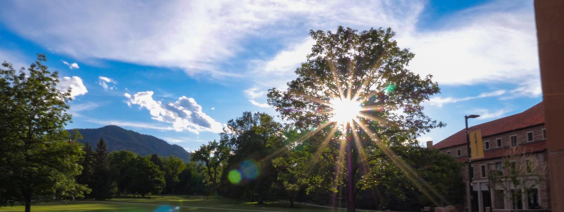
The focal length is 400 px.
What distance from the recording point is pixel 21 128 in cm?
2259

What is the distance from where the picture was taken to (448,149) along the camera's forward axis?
62.3 metres

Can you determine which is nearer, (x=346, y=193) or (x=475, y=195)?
(x=346, y=193)

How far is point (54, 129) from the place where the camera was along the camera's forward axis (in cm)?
2312

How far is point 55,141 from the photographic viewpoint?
22812 mm

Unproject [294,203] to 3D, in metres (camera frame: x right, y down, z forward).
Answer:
(2.39, 18.50, 76.31)

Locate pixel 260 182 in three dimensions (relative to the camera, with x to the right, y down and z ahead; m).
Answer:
(-3.45, 12.23, 64.06)

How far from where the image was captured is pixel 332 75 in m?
22.3

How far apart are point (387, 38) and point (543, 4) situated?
837 inches

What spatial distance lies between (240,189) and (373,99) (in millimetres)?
47675

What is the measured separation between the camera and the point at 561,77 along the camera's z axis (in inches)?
79.3

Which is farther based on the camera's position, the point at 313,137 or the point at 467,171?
the point at 467,171

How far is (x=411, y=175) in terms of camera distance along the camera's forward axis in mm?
21531

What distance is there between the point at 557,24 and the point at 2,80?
27179 millimetres

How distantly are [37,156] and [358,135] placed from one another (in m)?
17.8

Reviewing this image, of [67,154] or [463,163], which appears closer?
[67,154]

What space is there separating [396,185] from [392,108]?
18.0 feet

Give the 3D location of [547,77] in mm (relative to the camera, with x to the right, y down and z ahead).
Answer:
(1367, -147, 2066)

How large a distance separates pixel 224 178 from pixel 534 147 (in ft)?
154

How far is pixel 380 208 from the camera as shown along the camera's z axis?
6394cm

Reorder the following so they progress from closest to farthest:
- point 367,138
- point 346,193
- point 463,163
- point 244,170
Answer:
1. point 367,138
2. point 346,193
3. point 463,163
4. point 244,170

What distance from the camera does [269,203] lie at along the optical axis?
74.8 meters

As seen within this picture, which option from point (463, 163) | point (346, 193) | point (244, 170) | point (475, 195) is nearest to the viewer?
point (346, 193)
